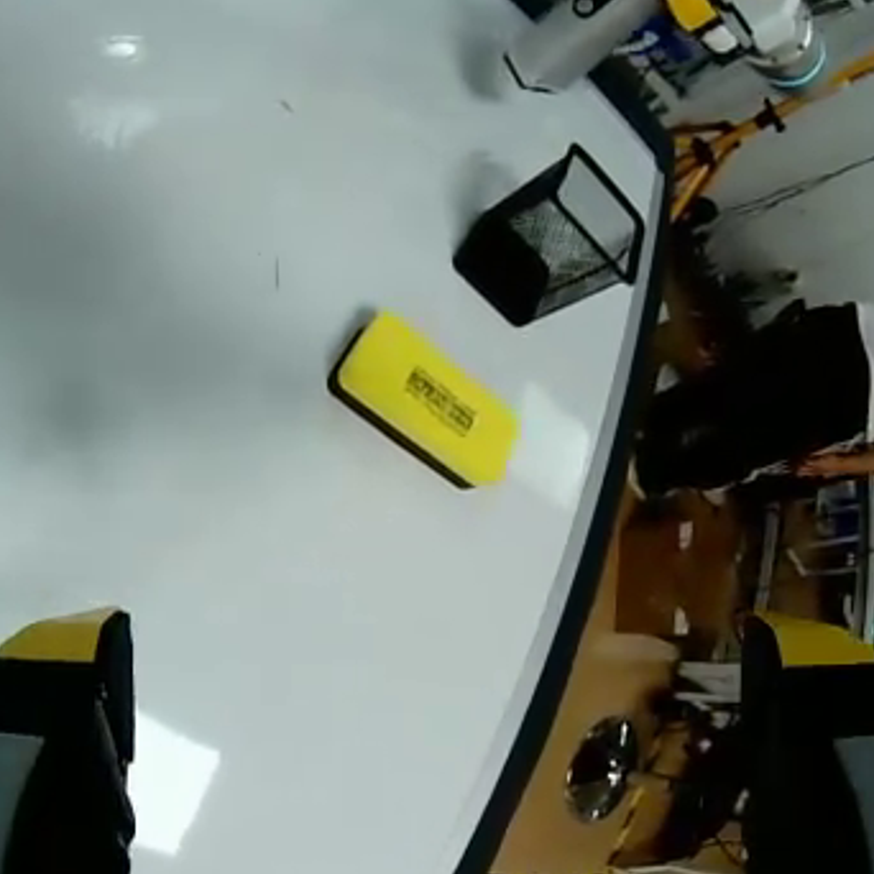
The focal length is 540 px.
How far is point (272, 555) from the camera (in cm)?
24.2
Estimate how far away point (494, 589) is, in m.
0.313
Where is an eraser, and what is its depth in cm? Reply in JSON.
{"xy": [425, 397], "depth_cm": 28.9}
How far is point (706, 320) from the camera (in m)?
2.455
